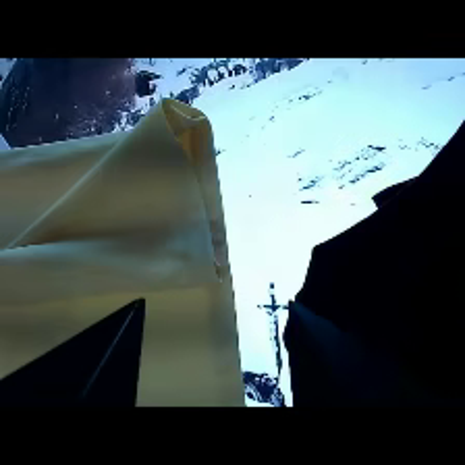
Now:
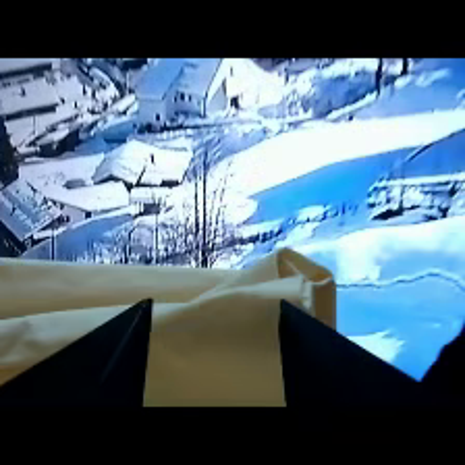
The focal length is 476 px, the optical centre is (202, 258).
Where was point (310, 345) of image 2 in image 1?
on the gripper
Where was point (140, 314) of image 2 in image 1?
on the gripper
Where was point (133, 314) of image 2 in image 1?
on the gripper
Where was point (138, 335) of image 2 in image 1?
on the gripper
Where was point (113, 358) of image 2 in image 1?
on the gripper
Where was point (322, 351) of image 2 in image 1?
on the gripper
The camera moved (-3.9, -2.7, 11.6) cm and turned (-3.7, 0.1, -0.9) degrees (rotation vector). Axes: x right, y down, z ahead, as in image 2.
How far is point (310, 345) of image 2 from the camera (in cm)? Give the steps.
Same point in image 1: it moves with the camera, so can't triangulate
Depth ≈ 12.9 cm
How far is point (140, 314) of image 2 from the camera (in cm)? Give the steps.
Same point in image 1: it moves with the camera, so can't triangulate
Depth ≈ 15.1 cm
